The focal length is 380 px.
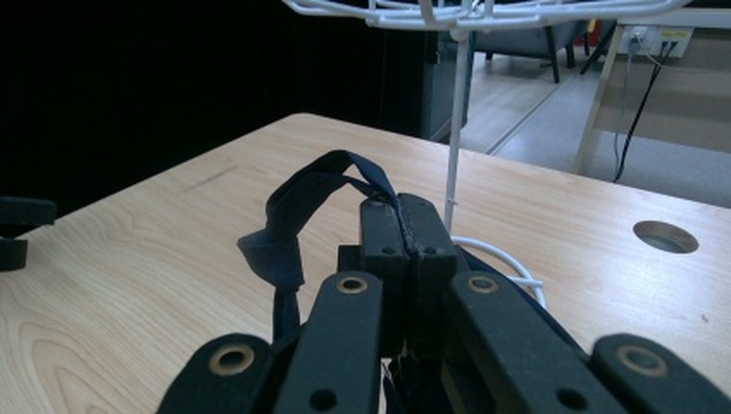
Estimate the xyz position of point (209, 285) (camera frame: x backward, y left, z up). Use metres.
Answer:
(-0.319, 0.132, -0.067)

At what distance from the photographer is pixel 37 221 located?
13.66 inches

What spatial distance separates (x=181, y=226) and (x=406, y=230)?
362 millimetres

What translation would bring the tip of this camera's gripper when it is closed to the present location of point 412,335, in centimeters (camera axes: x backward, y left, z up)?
(2.9, -0.2, -2.2)

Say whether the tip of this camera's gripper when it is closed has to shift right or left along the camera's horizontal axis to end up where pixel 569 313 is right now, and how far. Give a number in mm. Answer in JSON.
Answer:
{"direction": "right", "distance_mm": 145}

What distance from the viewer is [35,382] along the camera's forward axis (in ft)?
0.82

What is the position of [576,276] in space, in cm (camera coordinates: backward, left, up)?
(-31.0, -17.6, -5.8)

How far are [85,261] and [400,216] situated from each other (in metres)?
0.38

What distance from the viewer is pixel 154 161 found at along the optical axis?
1.05 meters

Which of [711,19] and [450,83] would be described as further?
[450,83]

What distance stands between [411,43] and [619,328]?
1299 mm

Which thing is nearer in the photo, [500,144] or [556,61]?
[500,144]

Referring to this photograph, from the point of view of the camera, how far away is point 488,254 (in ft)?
1.11

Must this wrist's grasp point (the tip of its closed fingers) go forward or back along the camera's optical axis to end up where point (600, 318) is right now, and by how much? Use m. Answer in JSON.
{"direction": "forward", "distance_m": 0.162}

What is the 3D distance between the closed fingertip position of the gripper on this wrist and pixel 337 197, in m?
0.32

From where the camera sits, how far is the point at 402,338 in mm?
87

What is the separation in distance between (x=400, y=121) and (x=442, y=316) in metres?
1.51

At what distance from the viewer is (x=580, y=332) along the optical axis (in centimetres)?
26.5

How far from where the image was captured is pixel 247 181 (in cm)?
46.6

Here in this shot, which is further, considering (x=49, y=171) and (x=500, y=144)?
(x=500, y=144)

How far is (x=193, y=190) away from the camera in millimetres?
457

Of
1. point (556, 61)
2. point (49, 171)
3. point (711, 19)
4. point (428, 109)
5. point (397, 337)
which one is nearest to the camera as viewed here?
point (397, 337)

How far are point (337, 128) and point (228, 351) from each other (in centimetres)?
56.1

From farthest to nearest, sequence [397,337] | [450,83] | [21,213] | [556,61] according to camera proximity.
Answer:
[556,61], [450,83], [21,213], [397,337]

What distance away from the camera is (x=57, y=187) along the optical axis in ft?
2.88

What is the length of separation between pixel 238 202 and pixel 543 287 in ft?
1.06

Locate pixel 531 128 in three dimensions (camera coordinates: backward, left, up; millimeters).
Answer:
(-2200, -985, 460)
